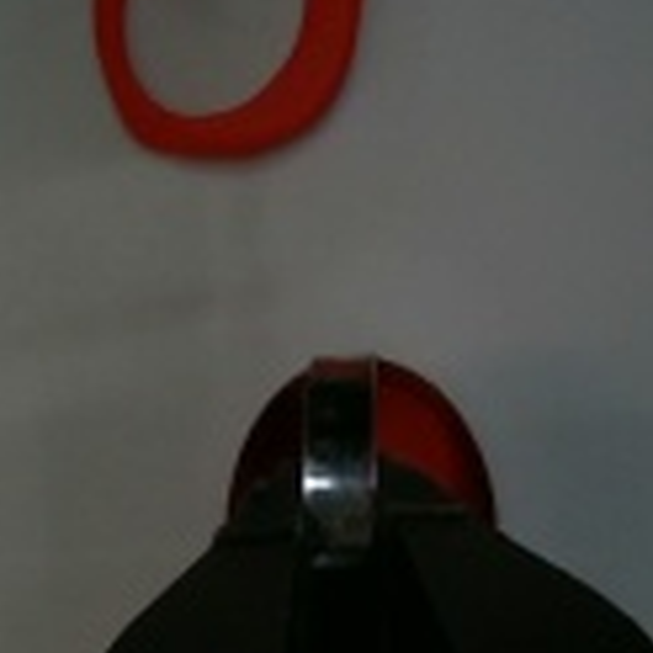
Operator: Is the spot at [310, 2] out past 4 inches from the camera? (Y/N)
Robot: Y
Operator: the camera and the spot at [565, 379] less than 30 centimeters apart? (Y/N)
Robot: Y
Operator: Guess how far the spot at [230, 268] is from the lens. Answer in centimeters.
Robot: Looks like 21.9 centimeters.
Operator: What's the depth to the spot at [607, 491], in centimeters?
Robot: It's roughly 19.8 centimeters from the lens.
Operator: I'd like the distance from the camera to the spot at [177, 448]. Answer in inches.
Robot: 8.4 inches or so.
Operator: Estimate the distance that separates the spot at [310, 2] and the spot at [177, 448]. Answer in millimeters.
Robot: About 94 millimeters, straight-line.
